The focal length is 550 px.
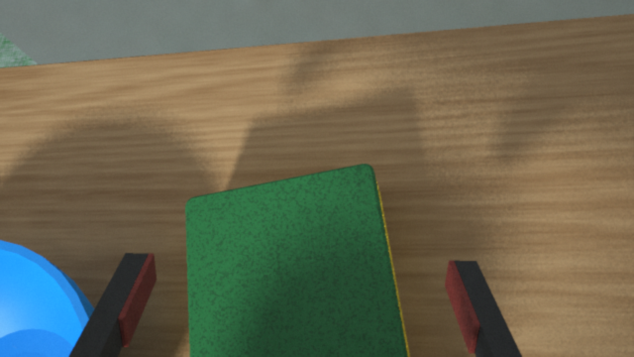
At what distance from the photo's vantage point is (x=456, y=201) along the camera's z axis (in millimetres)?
212

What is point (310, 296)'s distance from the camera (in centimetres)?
18.1

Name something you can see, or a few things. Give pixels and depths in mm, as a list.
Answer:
- sponge [293, 270]: 185 mm

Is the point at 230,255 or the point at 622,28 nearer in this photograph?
the point at 230,255

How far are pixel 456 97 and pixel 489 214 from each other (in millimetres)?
52

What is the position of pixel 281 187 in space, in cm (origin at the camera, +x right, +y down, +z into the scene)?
(-1.3, 0.3, 19.7)

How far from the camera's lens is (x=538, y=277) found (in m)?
0.196

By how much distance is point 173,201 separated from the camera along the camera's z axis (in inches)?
9.31

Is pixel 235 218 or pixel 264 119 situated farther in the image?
pixel 264 119

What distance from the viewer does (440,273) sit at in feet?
0.666

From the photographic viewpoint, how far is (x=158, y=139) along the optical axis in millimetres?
250

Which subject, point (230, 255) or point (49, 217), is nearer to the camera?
point (230, 255)

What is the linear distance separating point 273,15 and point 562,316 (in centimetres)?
49.1

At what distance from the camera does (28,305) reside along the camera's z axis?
0.719 feet

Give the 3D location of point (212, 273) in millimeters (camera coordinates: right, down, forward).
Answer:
(-36, 33, 191)

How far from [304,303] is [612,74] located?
5.98 inches

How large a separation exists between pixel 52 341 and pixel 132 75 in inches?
4.94

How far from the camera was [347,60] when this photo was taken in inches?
9.66
